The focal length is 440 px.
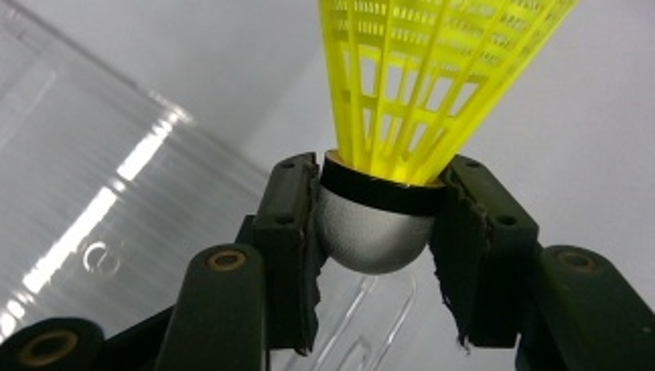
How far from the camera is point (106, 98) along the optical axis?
0.800ft

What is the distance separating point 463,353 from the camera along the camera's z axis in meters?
0.250

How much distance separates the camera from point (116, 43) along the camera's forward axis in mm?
248

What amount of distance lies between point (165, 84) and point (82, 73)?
0.045 metres

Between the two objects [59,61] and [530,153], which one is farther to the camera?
[530,153]

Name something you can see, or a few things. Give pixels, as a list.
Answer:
- yellow plastic mesh shuttlecock (432,63)

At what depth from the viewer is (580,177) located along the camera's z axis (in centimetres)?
27.0

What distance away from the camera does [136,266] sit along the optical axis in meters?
0.236

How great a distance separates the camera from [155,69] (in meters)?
0.249

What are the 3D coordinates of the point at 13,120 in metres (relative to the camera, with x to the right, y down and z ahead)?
(-0.169, -0.035, 0.237)

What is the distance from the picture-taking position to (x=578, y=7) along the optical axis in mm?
284

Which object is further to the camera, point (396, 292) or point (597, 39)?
point (597, 39)

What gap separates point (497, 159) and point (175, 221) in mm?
191

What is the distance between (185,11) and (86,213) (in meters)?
0.127

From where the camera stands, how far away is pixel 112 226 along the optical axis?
237mm

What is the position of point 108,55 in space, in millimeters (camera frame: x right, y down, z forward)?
(-123, -73, 247)

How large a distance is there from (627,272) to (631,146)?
80 mm
